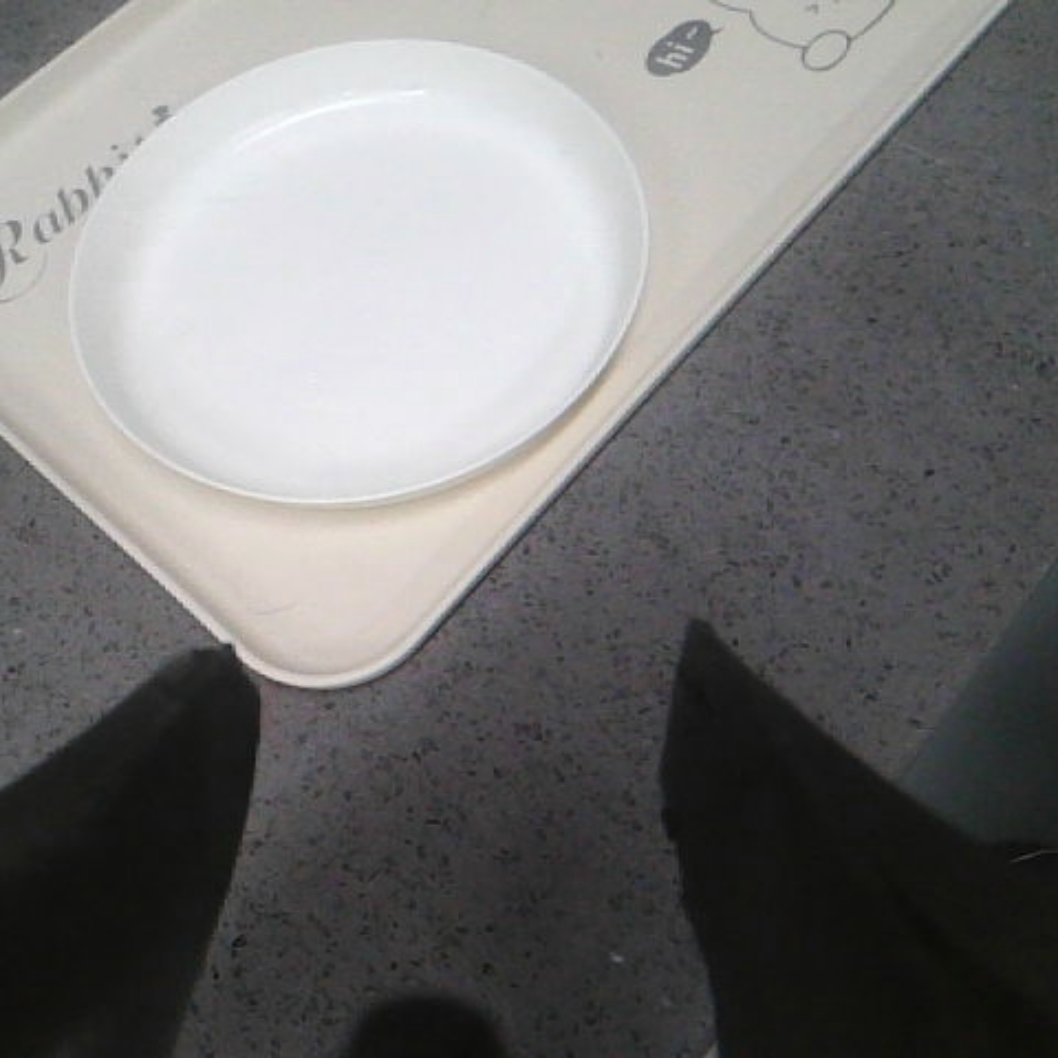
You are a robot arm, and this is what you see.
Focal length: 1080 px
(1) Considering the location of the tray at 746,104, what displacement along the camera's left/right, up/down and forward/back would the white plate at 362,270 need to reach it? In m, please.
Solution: 0.132 m to the right / 0.060 m up / 0.016 m forward.
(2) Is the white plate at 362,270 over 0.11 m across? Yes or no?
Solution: Yes.
